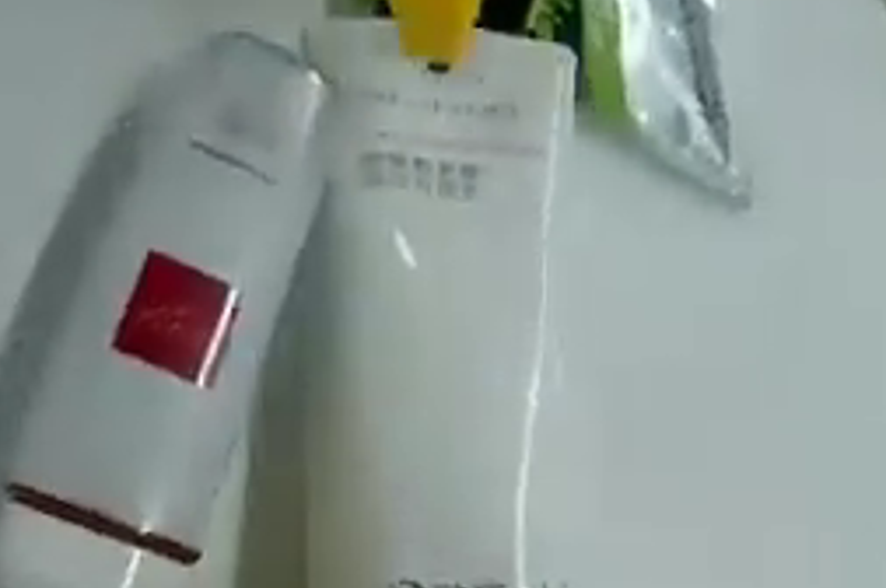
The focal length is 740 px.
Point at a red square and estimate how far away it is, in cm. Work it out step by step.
Location: (183, 313)
Edge pixels: (158, 369), (199, 272)
Span in the image = √((199 - 158)² + (369 - 272)²) = 105 px
Actual span ≈ 1.6 cm
Depth = focal length × actual span / span in the image = 740 × 1.6 / 105 = 11.3 cm
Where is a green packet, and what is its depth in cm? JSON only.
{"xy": [625, 5], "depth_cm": 22.7}
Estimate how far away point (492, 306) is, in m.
0.128
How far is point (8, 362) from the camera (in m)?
0.108
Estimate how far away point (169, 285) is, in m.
0.104
